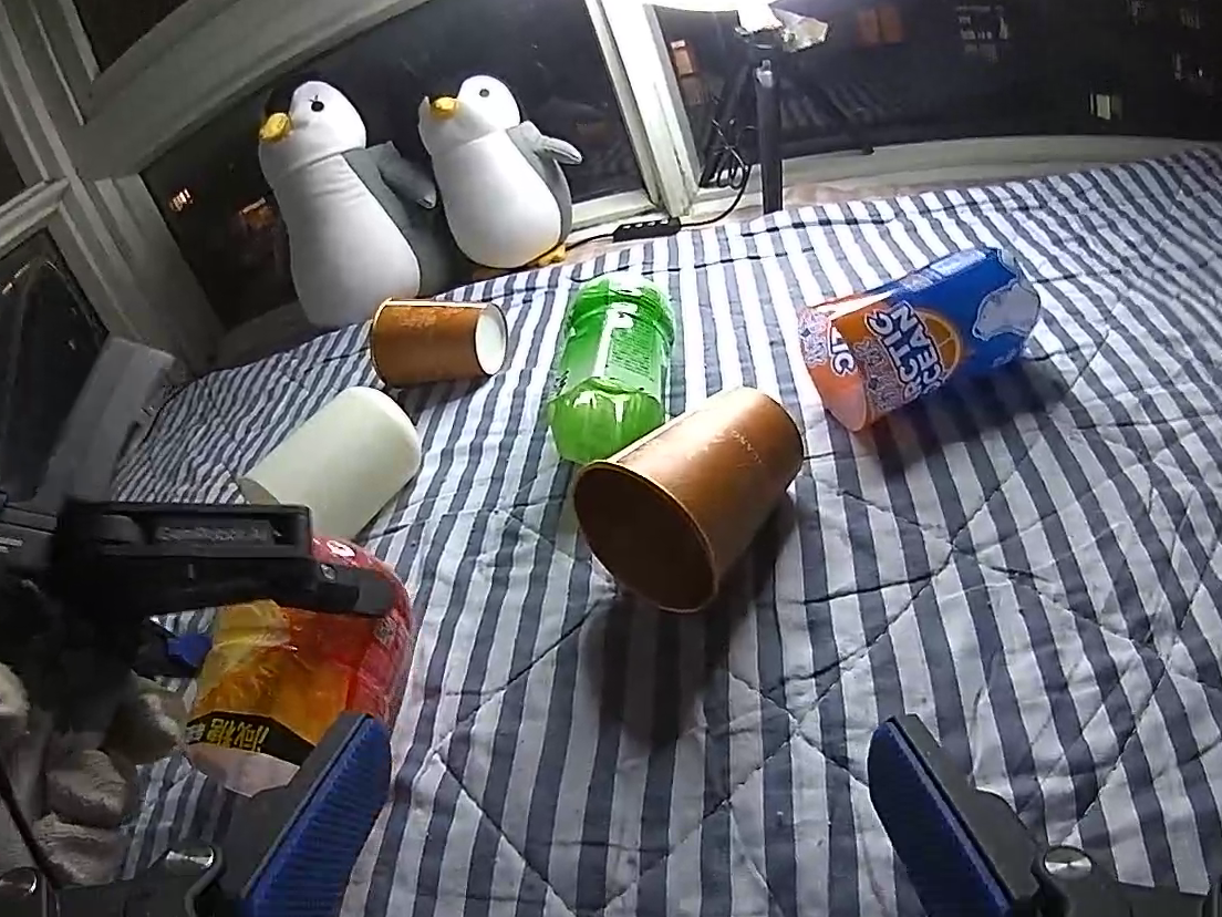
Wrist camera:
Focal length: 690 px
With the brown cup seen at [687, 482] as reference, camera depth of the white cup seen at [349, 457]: farther.
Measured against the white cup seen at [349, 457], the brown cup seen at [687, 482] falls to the right in the image.
